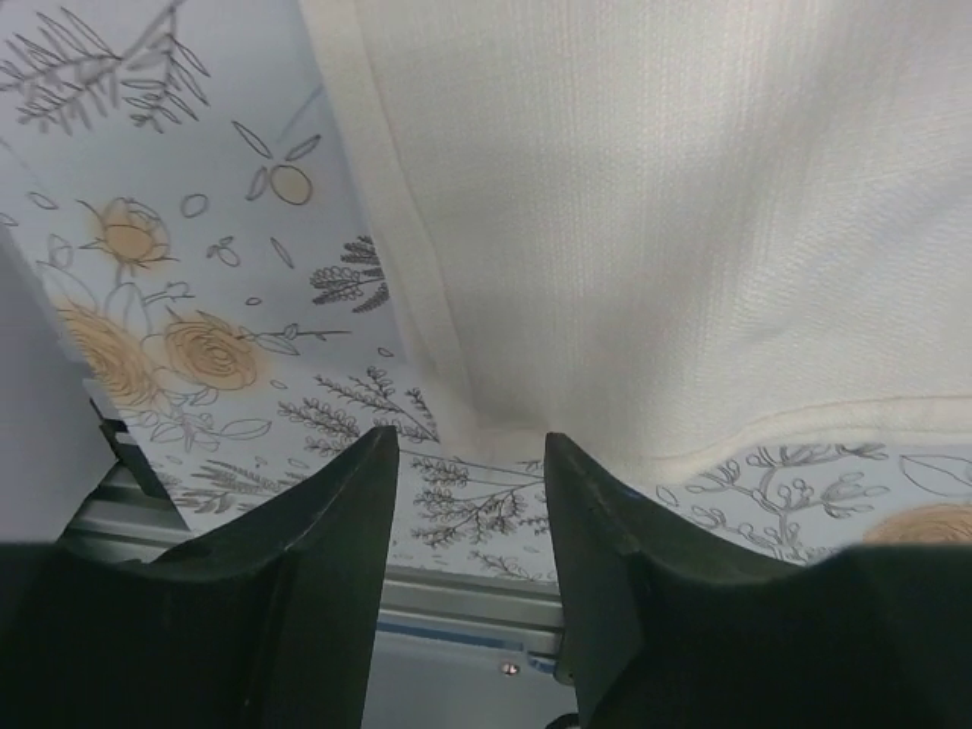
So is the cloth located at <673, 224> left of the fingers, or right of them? right
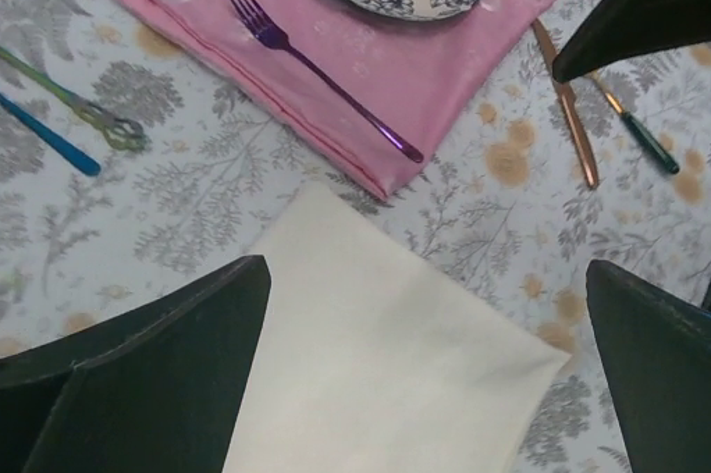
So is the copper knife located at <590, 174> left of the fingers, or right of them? right
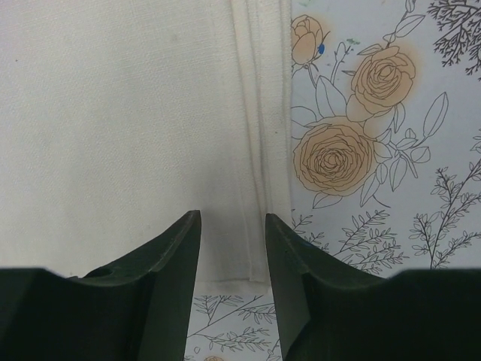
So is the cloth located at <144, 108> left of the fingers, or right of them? left
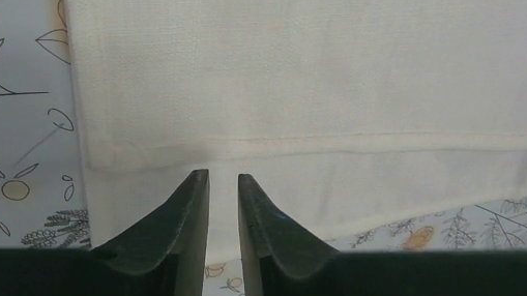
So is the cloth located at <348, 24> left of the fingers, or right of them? right
